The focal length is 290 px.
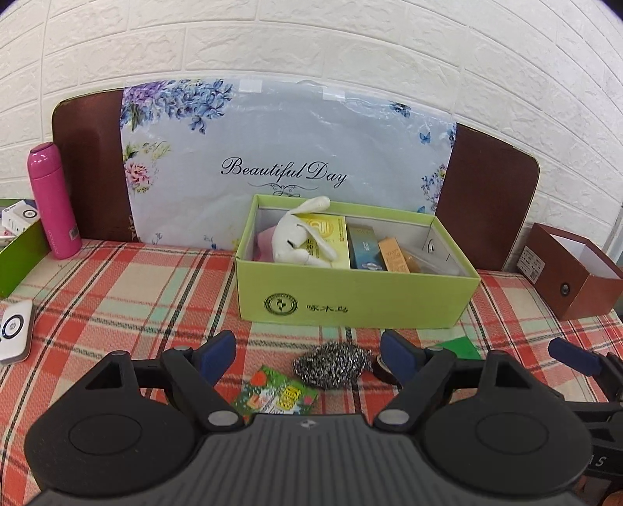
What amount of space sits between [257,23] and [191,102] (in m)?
0.140

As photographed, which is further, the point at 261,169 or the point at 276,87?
the point at 261,169

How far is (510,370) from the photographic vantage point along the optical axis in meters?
0.074

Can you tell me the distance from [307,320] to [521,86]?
0.510 m

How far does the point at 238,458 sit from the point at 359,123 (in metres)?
0.382

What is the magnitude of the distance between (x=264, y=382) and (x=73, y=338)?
0.238 metres

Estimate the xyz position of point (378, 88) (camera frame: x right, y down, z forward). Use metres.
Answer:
(0.098, -0.242, 0.339)

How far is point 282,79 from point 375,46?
0.448 ft

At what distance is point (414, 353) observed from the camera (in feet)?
0.344

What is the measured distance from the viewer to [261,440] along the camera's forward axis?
5.3 centimetres

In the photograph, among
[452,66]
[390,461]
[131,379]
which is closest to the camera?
[390,461]

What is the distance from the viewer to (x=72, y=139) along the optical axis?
1.048ft

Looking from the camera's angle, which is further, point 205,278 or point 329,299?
point 205,278

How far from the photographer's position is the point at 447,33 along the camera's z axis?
28.1 centimetres

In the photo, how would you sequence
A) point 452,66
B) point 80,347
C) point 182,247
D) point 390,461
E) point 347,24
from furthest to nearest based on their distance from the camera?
point 182,247 → point 452,66 → point 347,24 → point 80,347 → point 390,461

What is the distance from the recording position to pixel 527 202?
416 millimetres

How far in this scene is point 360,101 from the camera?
331 mm

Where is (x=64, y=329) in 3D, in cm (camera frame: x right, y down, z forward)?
(-29.8, 8.1, 25.5)

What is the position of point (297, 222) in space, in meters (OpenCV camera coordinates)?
(-0.011, -0.047, 0.328)

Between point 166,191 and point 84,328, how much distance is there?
227 millimetres

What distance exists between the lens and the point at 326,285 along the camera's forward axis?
0.292 meters

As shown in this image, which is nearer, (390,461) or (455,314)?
(390,461)

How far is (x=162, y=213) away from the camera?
0.405 metres
